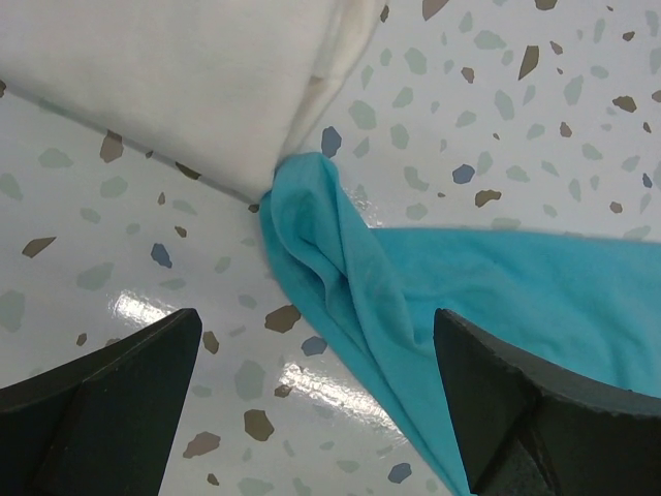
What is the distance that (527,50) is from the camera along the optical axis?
10.50 inches

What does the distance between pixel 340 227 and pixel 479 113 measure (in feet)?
0.40

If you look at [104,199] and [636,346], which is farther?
[636,346]

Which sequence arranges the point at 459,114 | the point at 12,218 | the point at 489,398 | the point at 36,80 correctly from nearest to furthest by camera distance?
1. the point at 489,398
2. the point at 36,80
3. the point at 12,218
4. the point at 459,114

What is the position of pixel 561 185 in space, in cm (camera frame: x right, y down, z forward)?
(15.2, -4.5, 27.1)

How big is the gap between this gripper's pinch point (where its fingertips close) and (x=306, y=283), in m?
0.10

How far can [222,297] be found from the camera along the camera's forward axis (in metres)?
0.24

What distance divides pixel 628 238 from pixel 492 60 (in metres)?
0.16

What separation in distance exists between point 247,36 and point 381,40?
9.5 cm

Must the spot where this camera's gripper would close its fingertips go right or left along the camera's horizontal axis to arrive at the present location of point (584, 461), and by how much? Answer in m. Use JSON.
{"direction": "right", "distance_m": 0.046}

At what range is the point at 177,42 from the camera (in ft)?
0.63

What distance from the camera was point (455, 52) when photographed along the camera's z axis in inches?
10.18

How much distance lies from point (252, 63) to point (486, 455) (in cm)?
18.9

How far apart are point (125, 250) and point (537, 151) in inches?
10.49

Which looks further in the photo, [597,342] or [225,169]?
[597,342]

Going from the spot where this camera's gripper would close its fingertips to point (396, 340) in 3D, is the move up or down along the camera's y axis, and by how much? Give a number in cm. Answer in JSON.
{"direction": "down", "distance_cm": 3.1}

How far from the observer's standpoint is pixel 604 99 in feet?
0.91

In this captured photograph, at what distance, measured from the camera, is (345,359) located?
0.812 feet

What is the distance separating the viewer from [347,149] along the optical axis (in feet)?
0.81

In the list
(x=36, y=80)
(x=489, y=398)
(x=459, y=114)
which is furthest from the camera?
(x=459, y=114)

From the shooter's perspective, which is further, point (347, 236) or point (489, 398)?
point (347, 236)

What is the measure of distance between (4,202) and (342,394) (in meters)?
0.22

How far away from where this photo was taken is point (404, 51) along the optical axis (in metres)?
0.25

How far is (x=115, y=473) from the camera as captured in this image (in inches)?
3.56

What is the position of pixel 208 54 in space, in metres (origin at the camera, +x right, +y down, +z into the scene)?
(-0.062, -0.095, 0.193)

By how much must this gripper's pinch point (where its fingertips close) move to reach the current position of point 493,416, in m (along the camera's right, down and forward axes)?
(0.045, 0.015, -0.054)

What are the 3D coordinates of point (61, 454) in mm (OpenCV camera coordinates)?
(-50, 37, 72)
